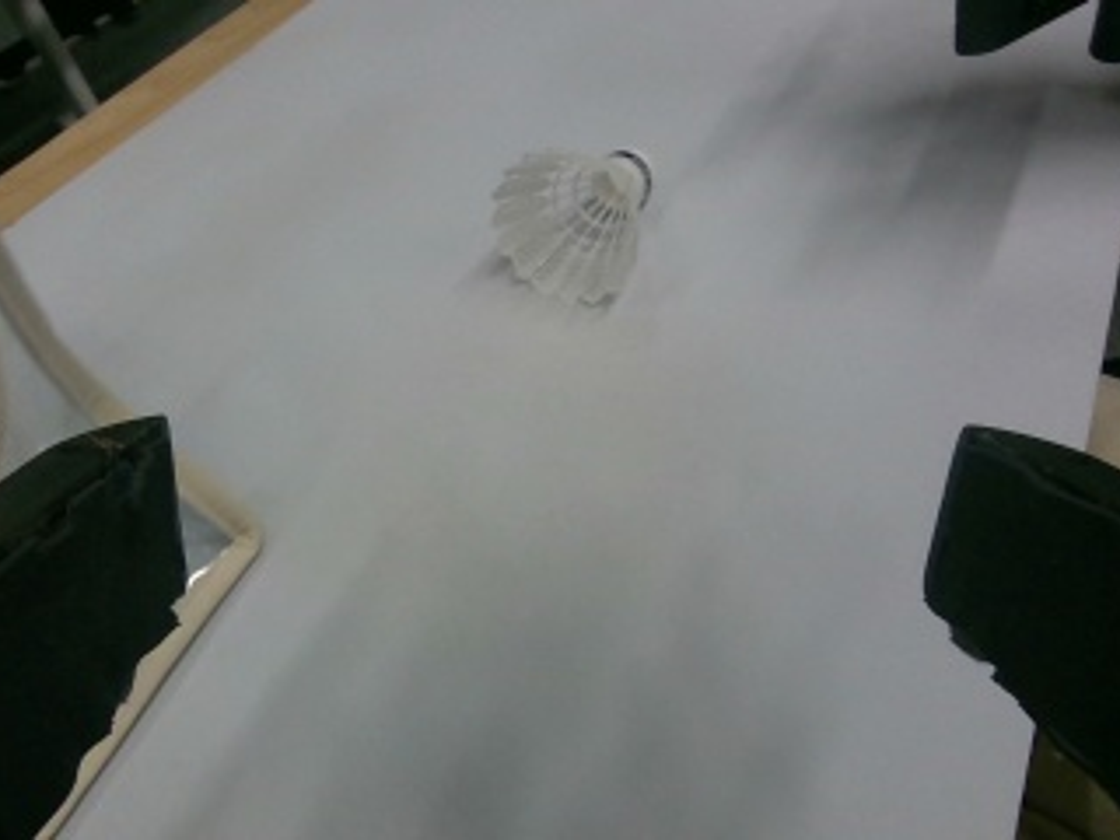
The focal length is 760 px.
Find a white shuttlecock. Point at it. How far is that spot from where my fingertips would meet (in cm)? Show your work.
Where the fingertips would meet: pixel (550, 434), depth ≈ 11.2 cm
White shuttlecock: pixel (572, 197), depth ≈ 33.3 cm
Ahead = object depth - fingertip depth = 33.3 - 11.2 = 22.1 cm
Right of the fingertips ≈ 2.9 cm
Down from the fingertips ≈ -10.0 cm
Total distance = sqrt(ahead^2 + right^2 + down^2) = sqrt(22.1^2 + 2.9^2 + (-10.0)^2) = 24.4 cm
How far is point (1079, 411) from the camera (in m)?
0.253
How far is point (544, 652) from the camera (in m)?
0.228
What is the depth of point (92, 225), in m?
0.403
